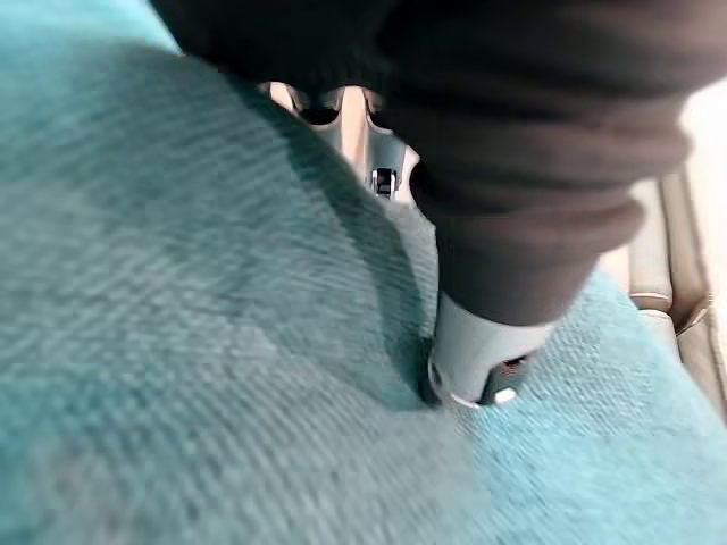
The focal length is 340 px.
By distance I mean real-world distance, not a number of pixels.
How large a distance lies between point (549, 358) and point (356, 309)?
0.242 ft

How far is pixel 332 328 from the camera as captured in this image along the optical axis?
0.098 metres

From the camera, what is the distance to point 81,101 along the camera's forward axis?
0.260ft

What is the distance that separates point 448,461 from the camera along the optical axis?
0.091 metres

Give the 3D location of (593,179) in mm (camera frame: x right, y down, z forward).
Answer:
(34, -15, 52)

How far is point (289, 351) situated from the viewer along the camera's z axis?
9.2cm

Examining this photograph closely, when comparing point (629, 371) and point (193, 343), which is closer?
point (193, 343)

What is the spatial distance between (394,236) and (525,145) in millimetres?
61

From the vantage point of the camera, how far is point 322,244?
3.89 inches

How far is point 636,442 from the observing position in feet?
0.431

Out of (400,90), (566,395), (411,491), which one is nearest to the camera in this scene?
(400,90)

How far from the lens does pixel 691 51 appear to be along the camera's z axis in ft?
0.143

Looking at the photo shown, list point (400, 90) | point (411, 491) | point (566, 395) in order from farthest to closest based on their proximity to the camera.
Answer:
point (566, 395) > point (411, 491) > point (400, 90)

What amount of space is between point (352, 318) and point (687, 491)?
0.182m

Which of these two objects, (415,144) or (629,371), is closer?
(415,144)

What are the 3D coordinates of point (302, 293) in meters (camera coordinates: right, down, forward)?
(-0.019, 0.003, 0.096)

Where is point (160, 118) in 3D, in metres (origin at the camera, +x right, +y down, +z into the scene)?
(-0.050, -0.039, 0.083)

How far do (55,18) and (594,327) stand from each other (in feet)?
0.625

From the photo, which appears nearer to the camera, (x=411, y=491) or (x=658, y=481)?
(x=411, y=491)

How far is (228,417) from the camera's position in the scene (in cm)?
8.2

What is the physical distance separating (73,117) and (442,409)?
117 mm

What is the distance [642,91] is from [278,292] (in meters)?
0.082

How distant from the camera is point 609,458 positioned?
119 mm
